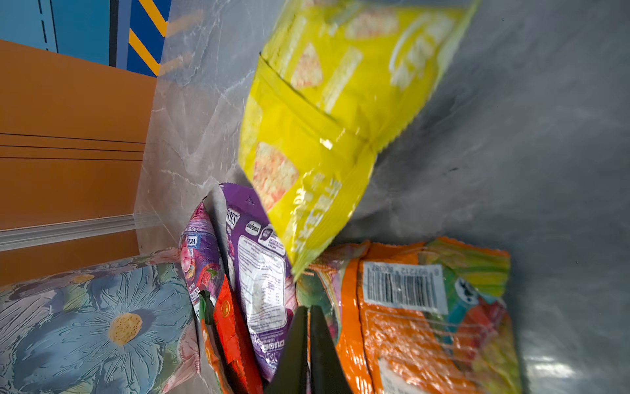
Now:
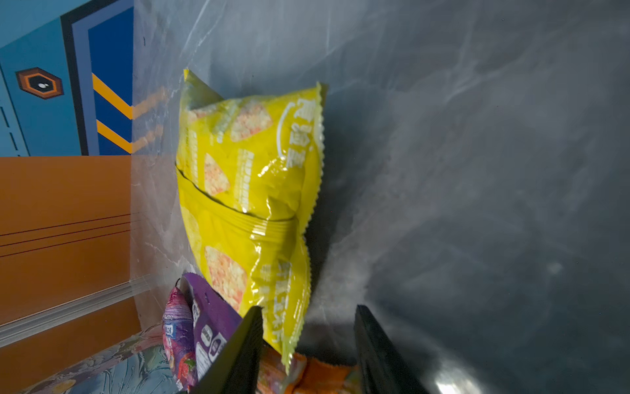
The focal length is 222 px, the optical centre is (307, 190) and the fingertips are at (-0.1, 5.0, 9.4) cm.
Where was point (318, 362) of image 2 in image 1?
[382, 245]
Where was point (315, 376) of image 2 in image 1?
[380, 252]
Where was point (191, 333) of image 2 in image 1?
[215, 245]
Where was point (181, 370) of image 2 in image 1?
[202, 278]
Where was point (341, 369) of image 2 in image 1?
[412, 245]
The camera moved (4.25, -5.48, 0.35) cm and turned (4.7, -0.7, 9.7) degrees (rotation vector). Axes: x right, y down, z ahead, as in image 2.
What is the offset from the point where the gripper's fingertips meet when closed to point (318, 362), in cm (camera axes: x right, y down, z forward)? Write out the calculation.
Match in image 1: (382, 245)
Lens distortion: small
Corrected for the turn = (382, 245) rotated by (-4.7, 0.7, -9.7) degrees = (397, 251)
Shift in y = 251 − 362 = -111 px
Pixels from centre = 251 − 190 = 61 px
Depth = (focal length × move down − pixels from centre × move ahead) / shift = (222 × (-5.48) − 61 × 0.35) / (-111) = (-1216.56 − 21.35) / (-111) = -1237.91 / (-111) = 11.2 cm
Right of the camera ≈ 0.6 cm
Down from the camera ≈ 8.2 cm
Offset = (right, down, depth) − fingertips = (0.6, 8.2, 11.2) − (-0.1, 5.0, 9.4) = (0.7, 3.2, 1.8) cm
Would the fingertips close on that exact spot? no
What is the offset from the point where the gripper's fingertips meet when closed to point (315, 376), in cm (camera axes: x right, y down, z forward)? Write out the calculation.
Match in image 1: (380, 252)
Lens distortion: small
Corrected for the turn = (380, 252) rotated by (-4.7, 0.7, -9.7) degrees = (396, 258)
Shift in y = 258 − 376 = -118 px
Pixels from centre = 258 − 190 = 68 px
Depth = (focal length × move down − pixels from centre × move ahead) / shift = (222 × (-5.48) − 68 × 0.35) / (-118) = (-1216.56 − 23.8) / (-118) = -1240.36 / (-118) = 10.5 cm
Right of the camera ≈ 0.4 cm
Down from the camera ≈ 8.2 cm
Offset = (right, down, depth) − fingertips = (0.4, 8.2, 10.5) − (-0.1, 5.0, 9.4) = (0.5, 3.2, 1.1) cm
Would the fingertips close on that exact spot? no
